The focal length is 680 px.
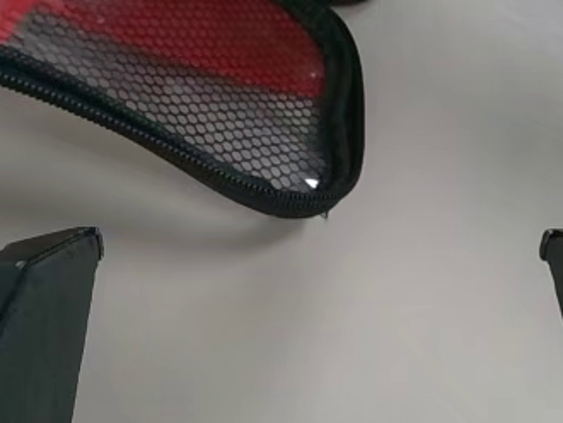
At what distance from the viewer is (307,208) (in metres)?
0.188

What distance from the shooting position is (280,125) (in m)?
0.208

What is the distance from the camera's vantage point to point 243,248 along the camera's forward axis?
191mm

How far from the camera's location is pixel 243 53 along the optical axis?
0.220m

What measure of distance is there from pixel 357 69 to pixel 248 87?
0.145 feet

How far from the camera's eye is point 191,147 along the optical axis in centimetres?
17.4

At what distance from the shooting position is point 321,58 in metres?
0.231

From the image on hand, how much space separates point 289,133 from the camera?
207 millimetres

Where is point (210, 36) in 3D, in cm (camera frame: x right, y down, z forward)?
(-2.3, -5.7, 21.8)

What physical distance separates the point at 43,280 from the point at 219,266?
0.110 meters

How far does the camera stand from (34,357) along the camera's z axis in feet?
0.242

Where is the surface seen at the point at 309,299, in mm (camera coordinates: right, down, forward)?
(8, 24, 187)

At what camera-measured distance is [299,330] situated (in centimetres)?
18.1

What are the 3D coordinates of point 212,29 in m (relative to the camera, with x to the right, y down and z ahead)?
(-0.023, -0.060, 0.221)
